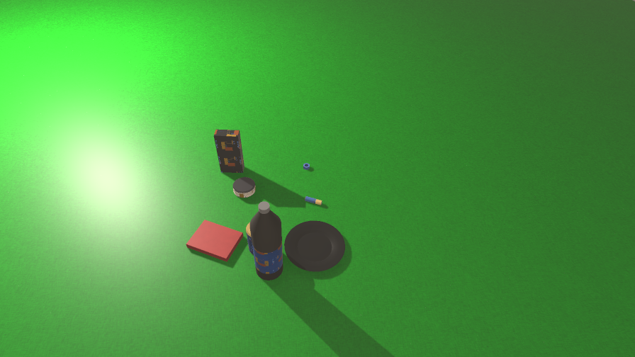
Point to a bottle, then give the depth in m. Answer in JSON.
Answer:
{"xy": [266, 242], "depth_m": 0.992}

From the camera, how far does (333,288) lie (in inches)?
44.38

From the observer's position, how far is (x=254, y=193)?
139.0 centimetres

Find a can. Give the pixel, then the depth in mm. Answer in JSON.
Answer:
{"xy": [244, 187], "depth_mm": 1369}

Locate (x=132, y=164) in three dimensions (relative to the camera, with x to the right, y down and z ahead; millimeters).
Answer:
(-763, -57, 1477)

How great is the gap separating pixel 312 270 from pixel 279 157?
0.572m

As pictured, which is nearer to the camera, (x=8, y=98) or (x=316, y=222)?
(x=316, y=222)

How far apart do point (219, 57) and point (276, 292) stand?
157.6 cm

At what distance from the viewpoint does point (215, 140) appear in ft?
4.433

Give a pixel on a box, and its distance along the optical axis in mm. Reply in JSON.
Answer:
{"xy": [215, 240], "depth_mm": 1210}

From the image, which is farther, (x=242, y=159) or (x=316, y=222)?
(x=242, y=159)

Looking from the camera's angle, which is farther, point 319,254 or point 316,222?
point 316,222

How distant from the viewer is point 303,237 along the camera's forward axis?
1.254 m

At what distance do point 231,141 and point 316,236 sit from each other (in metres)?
0.479

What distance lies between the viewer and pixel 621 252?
1278 millimetres

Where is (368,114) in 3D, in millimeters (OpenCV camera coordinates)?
(259, -324, 1812)

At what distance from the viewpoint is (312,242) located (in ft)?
4.073

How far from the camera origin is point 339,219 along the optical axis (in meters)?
1.325

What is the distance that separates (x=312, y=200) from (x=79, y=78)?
4.962 ft

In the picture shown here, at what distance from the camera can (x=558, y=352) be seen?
3.347 ft
